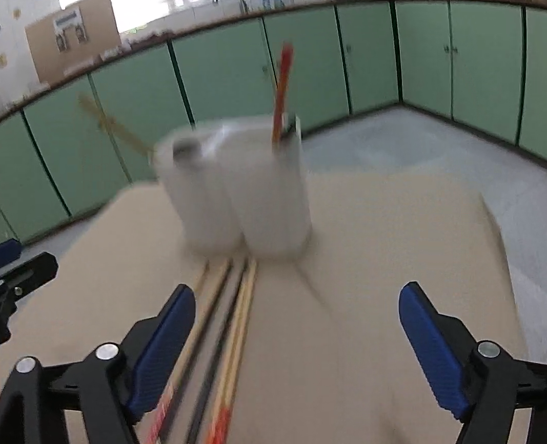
- Q: distance between the spot at pixel (518, 22) and the spot at pixel (53, 211)? (Unit: cm)
- about 256.8 cm
- Am I right that the spot at pixel (518, 22) is closer to the camera than the spot at pixel (288, 225), or not? Return a boolean.
- false
- How much extra depth does the spot at pixel (53, 211) have over the spot at pixel (452, 265)? (Unit: cm)
- about 124.9 cm
- At what distance from the camera does the spot at pixel (258, 152) appear? (Unit: cm)
- about 24.8 cm
- distance camera the spot at pixel (66, 292)
(Unit: cm)
- about 35.0 cm
- How far is the spot at pixel (196, 223) to the spot at pixel (288, 225)? (Unit: cm)
- about 10.1 cm
